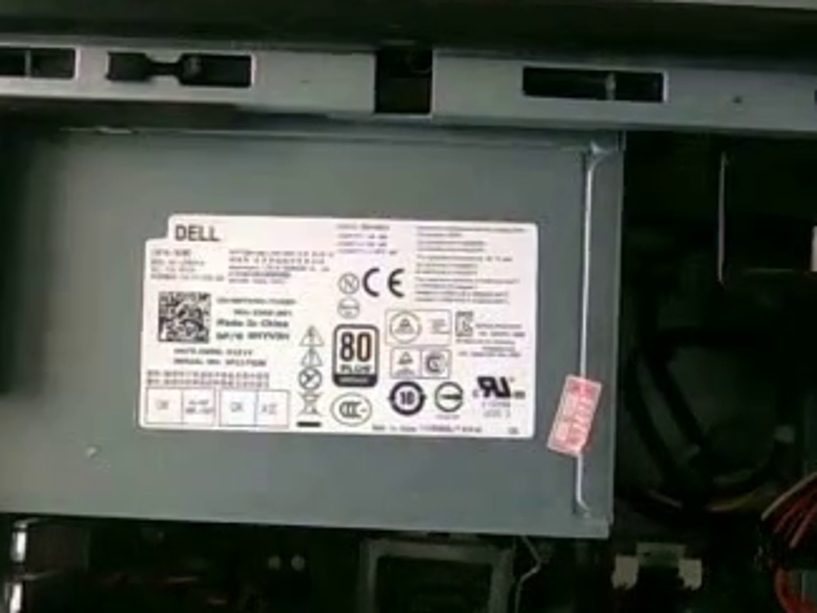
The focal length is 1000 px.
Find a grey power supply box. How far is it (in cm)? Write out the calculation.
Position in the image: (277, 325)
Opposite edges: (2, 311), (615, 336)
Apparent span = sqrt((615 - 2)^2 + (336 - 311)^2) = 614 px
Actual span: about 12.1 cm
Distance from the camera = focal length * actual span / apparent span = 1000 * 12.1 / 614 = 19.7 cm
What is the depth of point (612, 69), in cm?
18.8
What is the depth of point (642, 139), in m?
0.20
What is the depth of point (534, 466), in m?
0.20
